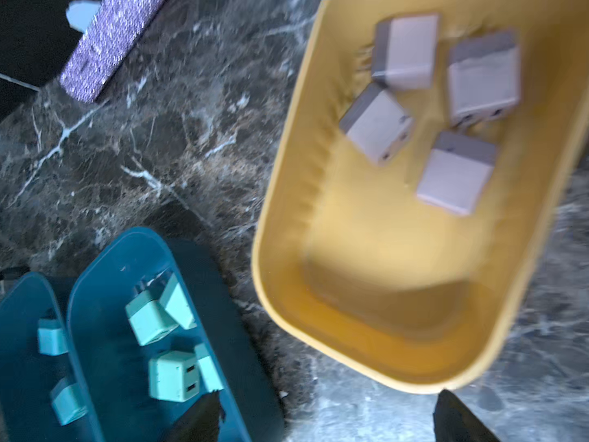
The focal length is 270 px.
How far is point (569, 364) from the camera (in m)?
0.187
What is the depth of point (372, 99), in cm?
20.7
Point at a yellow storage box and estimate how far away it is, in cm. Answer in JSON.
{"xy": [357, 273], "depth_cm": 23.7}
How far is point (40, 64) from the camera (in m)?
0.394
